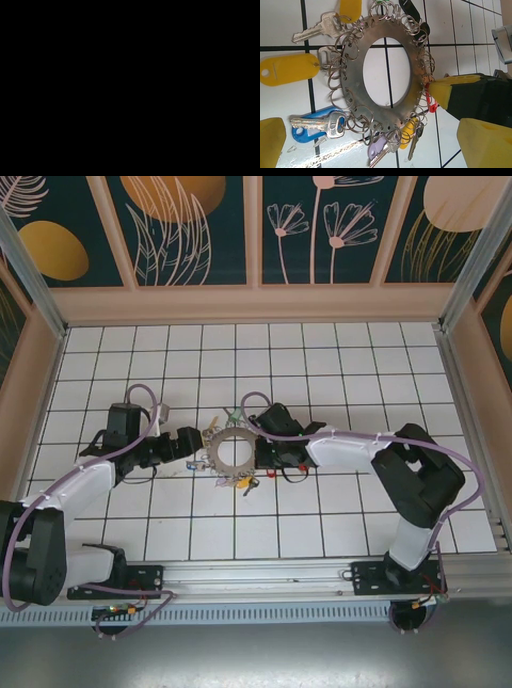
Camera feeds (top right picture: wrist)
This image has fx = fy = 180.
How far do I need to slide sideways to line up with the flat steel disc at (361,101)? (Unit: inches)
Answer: 0.4 in left
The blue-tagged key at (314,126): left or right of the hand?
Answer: left
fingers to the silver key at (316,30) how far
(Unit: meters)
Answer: 0.105 m
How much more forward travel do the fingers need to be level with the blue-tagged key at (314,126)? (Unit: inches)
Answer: 1.7 in
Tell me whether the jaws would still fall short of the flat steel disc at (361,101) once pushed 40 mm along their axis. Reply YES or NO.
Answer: YES
